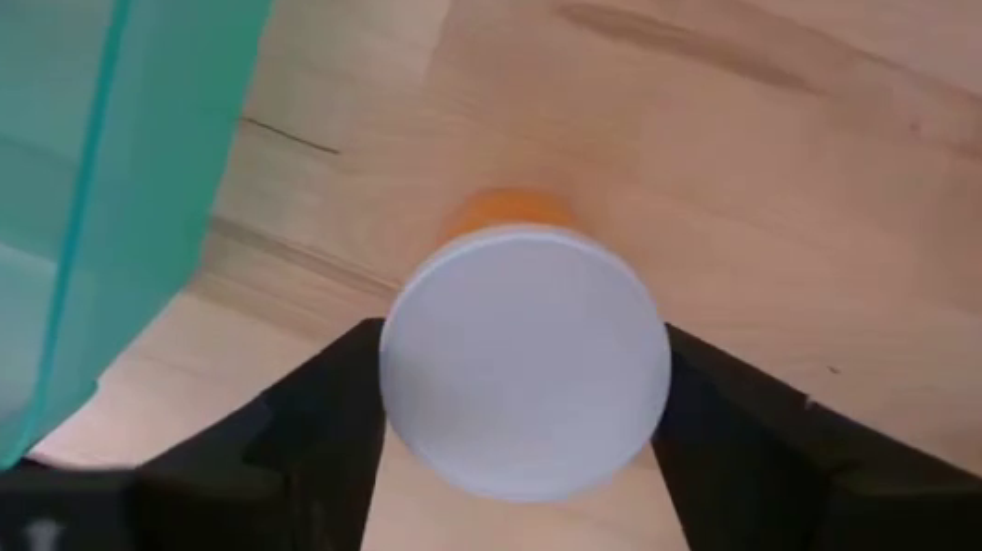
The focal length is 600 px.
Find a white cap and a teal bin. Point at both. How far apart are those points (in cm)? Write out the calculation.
White cap: pixel (527, 342), depth ≈ 8.7 cm
Teal bin: pixel (63, 56), depth ≈ 14.9 cm
Gap in the image plane ≈ 12.5 cm
Depth gap = 14.9 - 8.7 = 6.2 cm
Straight-line distance = √(gap in the image plane² + depth gap²) = √(12.5² + 6.2²) = 14.0 cm
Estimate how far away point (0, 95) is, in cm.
15.2
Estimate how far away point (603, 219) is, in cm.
15.2
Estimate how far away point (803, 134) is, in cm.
14.4
